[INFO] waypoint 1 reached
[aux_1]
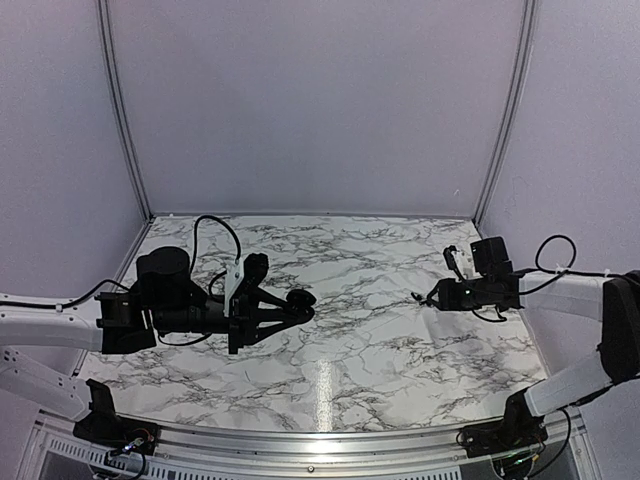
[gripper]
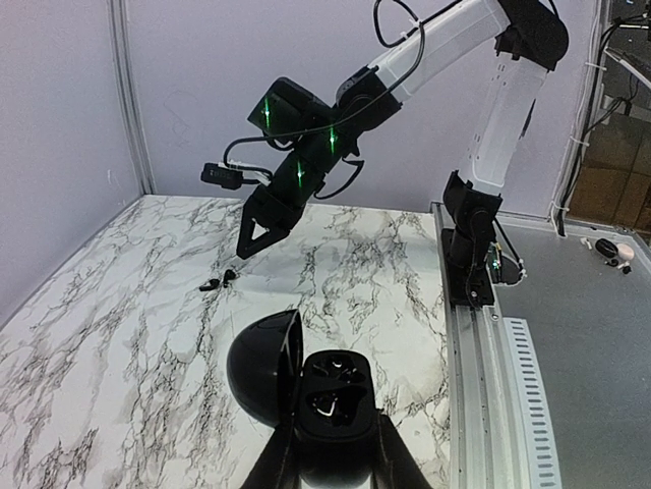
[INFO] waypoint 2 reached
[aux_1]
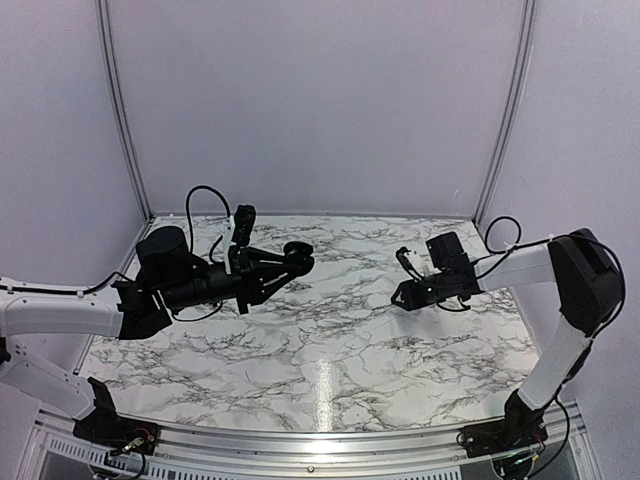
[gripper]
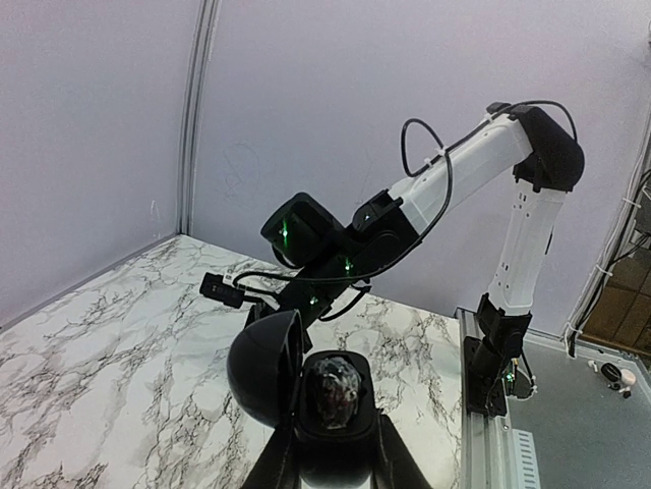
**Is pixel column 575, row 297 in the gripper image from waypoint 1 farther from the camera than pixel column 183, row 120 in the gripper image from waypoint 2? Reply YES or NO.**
NO

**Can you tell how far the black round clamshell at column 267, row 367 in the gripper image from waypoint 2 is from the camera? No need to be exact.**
7 centimeters

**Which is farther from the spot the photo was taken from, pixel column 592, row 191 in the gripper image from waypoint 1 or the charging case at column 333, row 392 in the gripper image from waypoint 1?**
pixel column 592, row 191 in the gripper image from waypoint 1

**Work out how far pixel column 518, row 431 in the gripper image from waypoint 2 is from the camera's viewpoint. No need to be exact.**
42 centimeters

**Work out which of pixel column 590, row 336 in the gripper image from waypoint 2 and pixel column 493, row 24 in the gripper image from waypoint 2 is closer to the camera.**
pixel column 493, row 24 in the gripper image from waypoint 2

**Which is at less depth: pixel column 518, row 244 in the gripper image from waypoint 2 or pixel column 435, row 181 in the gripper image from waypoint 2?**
pixel column 435, row 181 in the gripper image from waypoint 2

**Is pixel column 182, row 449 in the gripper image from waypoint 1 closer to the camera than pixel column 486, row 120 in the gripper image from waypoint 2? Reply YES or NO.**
YES

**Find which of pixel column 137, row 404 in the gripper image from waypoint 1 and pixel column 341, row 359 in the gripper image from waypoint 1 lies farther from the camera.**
pixel column 137, row 404 in the gripper image from waypoint 1

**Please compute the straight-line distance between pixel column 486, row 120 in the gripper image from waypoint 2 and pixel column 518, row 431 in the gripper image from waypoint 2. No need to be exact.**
45 centimeters

